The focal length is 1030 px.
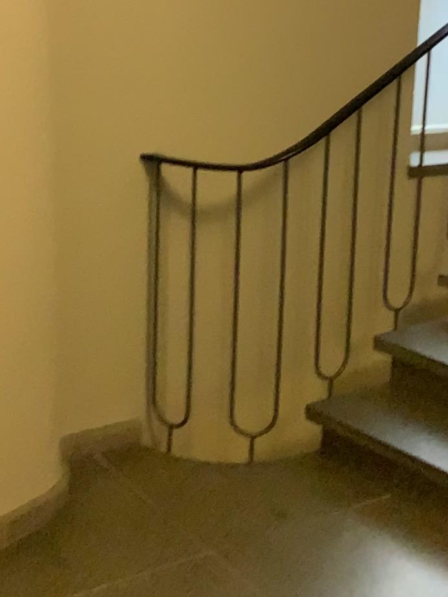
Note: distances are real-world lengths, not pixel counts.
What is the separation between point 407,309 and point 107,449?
1250 millimetres

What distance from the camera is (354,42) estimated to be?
3.44 meters

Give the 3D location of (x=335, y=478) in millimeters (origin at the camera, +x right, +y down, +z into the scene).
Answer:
(329, 528, 3135)

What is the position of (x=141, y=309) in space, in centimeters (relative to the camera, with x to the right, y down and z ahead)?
(-26, 3, 321)

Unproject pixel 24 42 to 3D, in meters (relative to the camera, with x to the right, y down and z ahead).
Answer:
(-0.48, -0.62, 2.45)

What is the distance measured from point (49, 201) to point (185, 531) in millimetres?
929

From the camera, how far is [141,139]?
3054mm

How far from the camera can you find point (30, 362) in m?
2.70

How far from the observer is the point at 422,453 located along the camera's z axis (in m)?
2.92

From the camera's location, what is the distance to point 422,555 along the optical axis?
8.87 feet

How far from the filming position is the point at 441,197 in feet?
12.6

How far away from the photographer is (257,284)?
3467 millimetres

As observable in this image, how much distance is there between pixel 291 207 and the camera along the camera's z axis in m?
3.46

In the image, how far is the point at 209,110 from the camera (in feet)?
10.5
